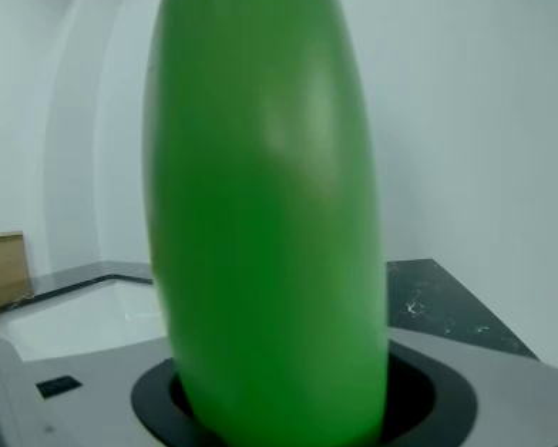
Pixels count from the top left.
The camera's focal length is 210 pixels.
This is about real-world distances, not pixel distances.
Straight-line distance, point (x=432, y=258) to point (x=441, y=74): 13.4 inches.
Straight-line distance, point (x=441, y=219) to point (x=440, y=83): 10.0 inches.
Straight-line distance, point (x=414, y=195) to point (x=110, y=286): 27.6 inches.
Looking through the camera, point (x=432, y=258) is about 12.2 inches away.
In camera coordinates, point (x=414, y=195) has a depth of 12.9 inches.
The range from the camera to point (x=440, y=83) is 11.3 inches.
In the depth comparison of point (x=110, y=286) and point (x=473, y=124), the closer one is point (x=473, y=124).
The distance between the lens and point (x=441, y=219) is 12.3 inches.
